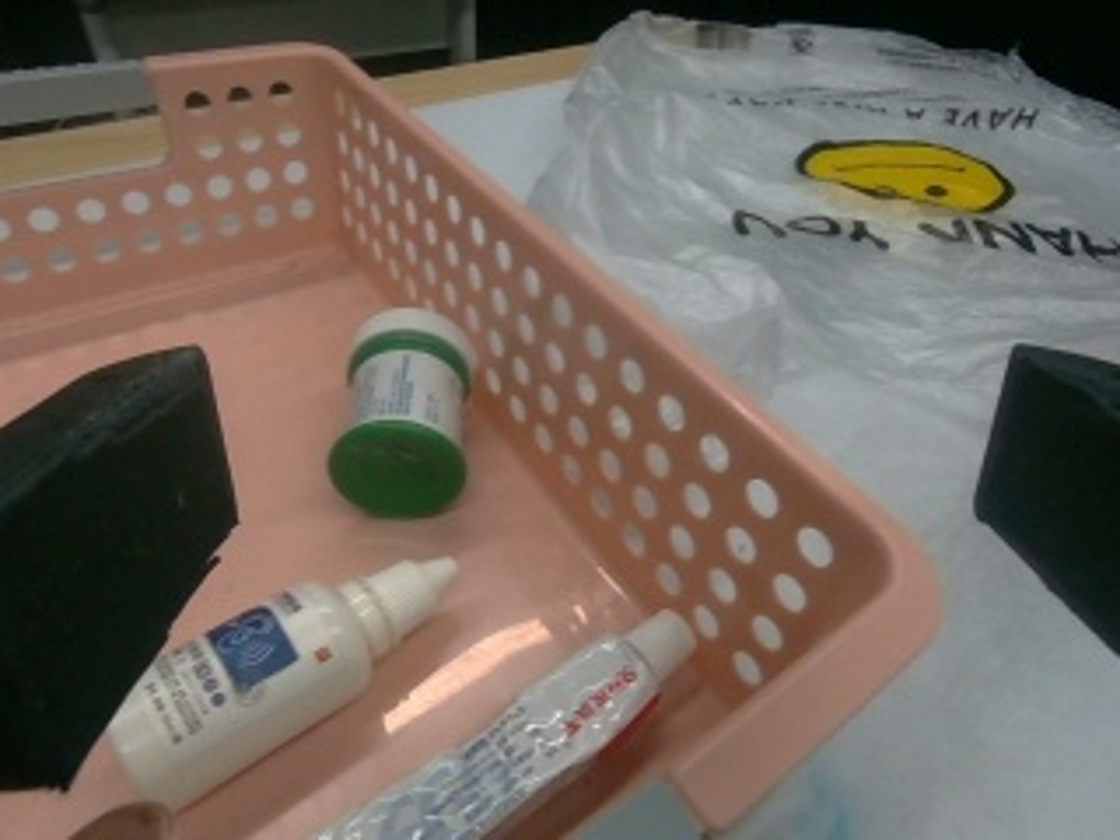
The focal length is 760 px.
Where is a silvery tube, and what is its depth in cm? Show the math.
Location: (526, 736)
Endpoints: (493, 722), (545, 797)
Span in the image = √((545 - 493)² + (797 - 722)²) = 91 px
Actual span ≈ 2.0 cm
Distance = focal length × actual span / span in the image = 760 × 2.0 / 91 = 16.7 cm
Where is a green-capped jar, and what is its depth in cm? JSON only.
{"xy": [404, 418], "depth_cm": 21.1}
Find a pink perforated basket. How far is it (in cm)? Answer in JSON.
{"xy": [649, 421], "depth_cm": 18.6}
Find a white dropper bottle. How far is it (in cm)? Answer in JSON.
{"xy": [260, 677], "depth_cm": 16.2}
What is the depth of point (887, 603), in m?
0.13
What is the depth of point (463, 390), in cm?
24.3
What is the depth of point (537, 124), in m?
0.45
